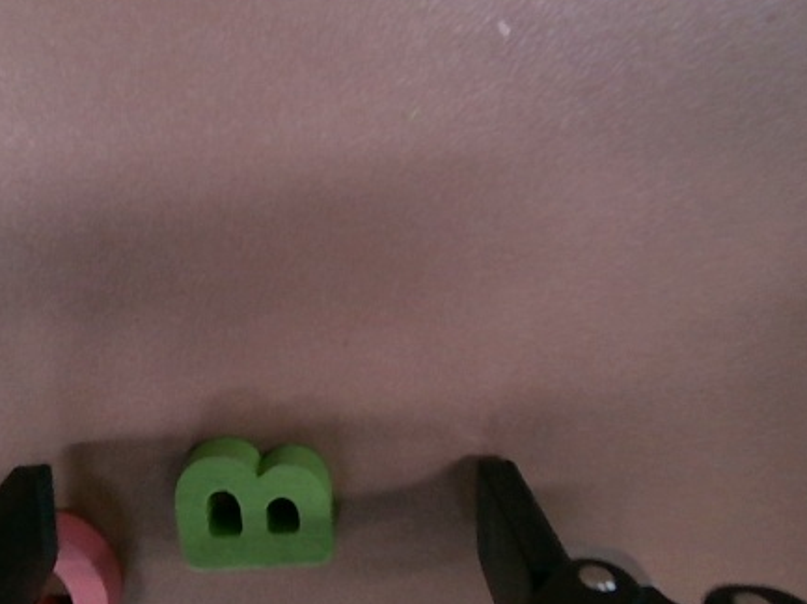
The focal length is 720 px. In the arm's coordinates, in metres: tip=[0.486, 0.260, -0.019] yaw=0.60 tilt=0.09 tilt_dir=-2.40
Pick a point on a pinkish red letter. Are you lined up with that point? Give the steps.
Pinkish red letter: at (71, 590)
Going straight down, the gripper lands at: (265, 476)
Gap right in the picture ≈ -0.038 m
Gap up in the picture ≈ -0.017 m
Picture right, in the arm's axes = (cos(yaw), sin(yaw)) = (cos(0.60), sin(0.60)) = (0.825, 0.565)
Picture up, in the arm's axes = (-sin(yaw), cos(yaw)) = (-0.565, 0.825)
Move = gap right * picture right + gap up * picture up = -0.038 * (0.825, 0.565) + (-0.017) * (-0.565, 0.825) = (-0.022, -0.035) m
New position = tip + move = (0.486, 0.260) + (-0.022, -0.035) = (0.464, 0.225) m
Length of the move = sqrt((-0.022)^2 + (-0.035)^2) = 0.041 m
Lined up (within 0.02 m)? 0.041 >= 0.02, so no
